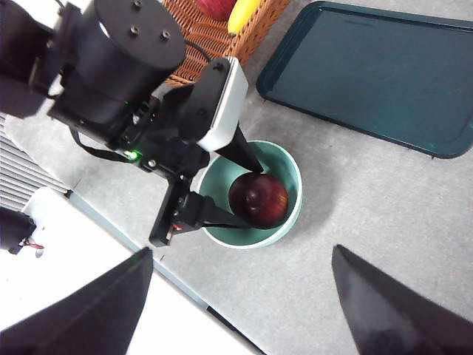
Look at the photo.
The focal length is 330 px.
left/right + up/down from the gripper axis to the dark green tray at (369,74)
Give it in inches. The gripper should go 6.0 inches right and 1.6 inches up.
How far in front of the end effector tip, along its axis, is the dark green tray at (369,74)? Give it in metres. 0.312 metres forward.
